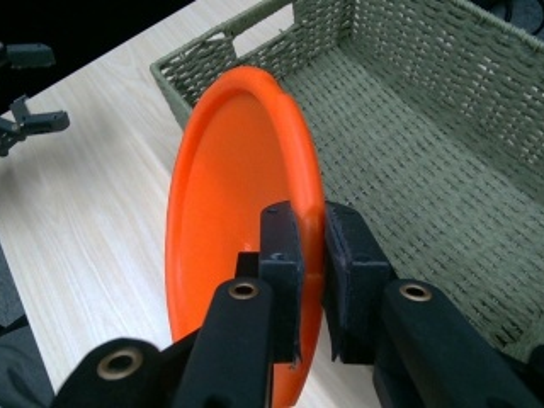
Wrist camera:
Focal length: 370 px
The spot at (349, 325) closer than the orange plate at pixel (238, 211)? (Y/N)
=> Y.
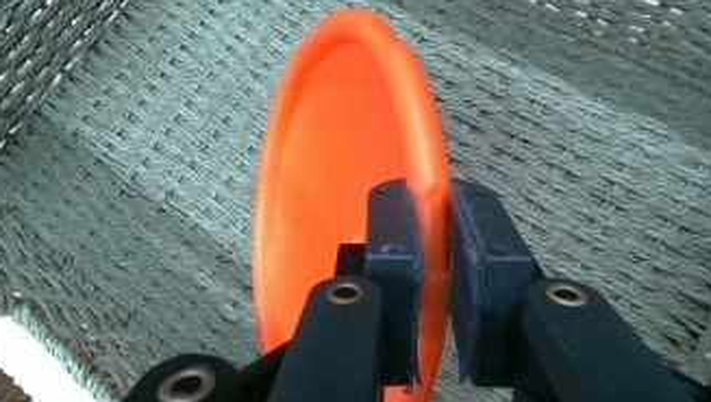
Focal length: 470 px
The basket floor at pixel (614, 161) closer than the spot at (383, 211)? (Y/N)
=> N.
